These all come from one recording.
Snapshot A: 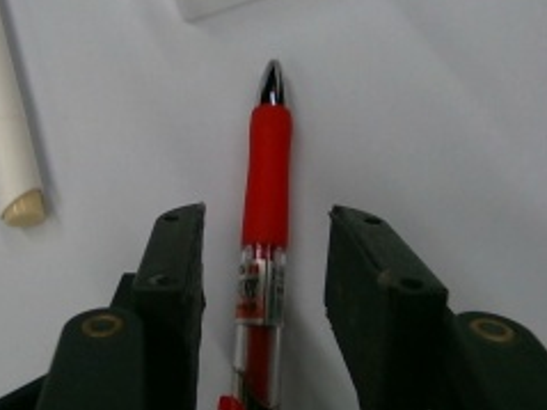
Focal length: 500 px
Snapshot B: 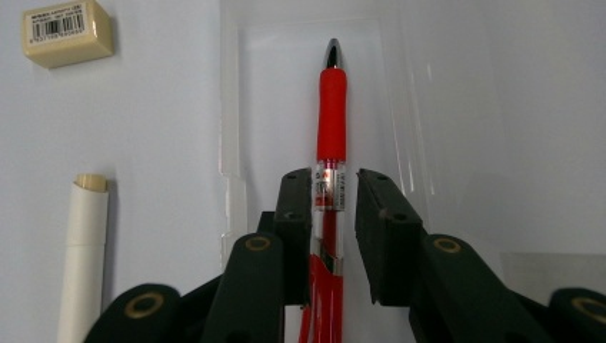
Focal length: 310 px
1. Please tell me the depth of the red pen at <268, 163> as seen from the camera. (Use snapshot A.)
About 5.2 inches
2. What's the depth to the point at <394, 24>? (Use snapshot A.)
About 6.2 inches
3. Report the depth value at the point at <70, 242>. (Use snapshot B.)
About 4.7 inches
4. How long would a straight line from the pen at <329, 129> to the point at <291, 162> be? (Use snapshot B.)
About 0.9 inches
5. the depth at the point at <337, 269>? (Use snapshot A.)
About 3.7 inches
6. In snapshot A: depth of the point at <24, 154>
About 5.2 inches
